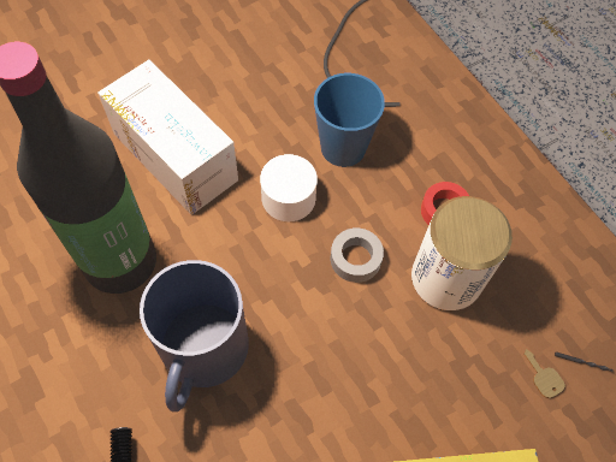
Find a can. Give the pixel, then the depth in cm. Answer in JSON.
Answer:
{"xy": [460, 252], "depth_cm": 60.5}

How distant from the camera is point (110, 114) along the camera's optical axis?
0.74 metres

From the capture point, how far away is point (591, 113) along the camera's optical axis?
1782mm

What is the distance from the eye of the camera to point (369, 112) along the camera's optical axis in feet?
2.45

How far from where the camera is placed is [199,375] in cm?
61.8

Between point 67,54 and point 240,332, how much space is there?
0.44m

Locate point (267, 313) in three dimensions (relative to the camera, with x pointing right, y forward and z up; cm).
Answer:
(-4.0, 69.1, -8.3)

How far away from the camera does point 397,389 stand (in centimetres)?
65.9

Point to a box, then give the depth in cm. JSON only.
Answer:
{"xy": [170, 136], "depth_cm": 69.4}

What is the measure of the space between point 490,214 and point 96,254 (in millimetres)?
353

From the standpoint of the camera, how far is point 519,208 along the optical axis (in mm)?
754

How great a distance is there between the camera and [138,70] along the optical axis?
731 millimetres

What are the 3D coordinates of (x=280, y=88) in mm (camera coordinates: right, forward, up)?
(-32, 819, 166)

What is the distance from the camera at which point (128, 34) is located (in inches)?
33.46

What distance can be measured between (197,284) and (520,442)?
336 mm
